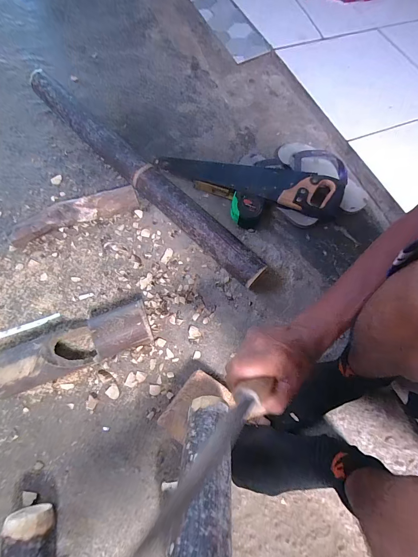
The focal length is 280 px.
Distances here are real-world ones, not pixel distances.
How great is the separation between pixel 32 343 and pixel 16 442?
0.164 meters

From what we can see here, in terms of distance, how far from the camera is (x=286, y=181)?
67.1 centimetres

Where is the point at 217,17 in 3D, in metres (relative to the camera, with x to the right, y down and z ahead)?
(0.026, -0.826, 0.873)

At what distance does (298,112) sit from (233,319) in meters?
0.611

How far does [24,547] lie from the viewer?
0.368 m

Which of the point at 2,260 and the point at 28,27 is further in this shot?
the point at 28,27

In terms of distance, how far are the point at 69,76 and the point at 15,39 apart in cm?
23.5

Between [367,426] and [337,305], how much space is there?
12.54 inches

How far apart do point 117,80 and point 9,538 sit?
1025 millimetres

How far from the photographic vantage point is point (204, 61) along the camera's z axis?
833mm

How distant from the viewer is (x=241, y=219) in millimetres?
649

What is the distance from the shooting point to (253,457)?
0.417 meters

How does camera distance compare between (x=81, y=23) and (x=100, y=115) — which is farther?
(x=81, y=23)

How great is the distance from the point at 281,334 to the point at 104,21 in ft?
3.782

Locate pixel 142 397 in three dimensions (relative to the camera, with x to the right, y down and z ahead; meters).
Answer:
(-0.122, 0.219, 0.510)

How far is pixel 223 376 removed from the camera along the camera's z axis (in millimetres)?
537

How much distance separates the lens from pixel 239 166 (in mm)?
678

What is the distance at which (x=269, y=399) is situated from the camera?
0.309 m

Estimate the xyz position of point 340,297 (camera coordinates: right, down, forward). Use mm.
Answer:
(170, 25, 359)

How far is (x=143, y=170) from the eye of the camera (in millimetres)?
622

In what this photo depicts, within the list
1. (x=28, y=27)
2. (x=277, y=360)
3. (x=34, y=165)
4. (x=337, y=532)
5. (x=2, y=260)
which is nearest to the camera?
(x=277, y=360)

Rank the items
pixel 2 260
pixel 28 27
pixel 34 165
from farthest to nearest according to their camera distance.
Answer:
pixel 28 27 > pixel 34 165 > pixel 2 260

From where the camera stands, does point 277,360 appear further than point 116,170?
No
